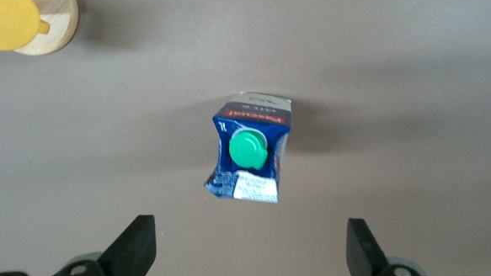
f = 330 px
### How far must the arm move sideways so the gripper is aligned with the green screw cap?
11 mm to the left

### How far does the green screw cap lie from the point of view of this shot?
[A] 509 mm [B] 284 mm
B

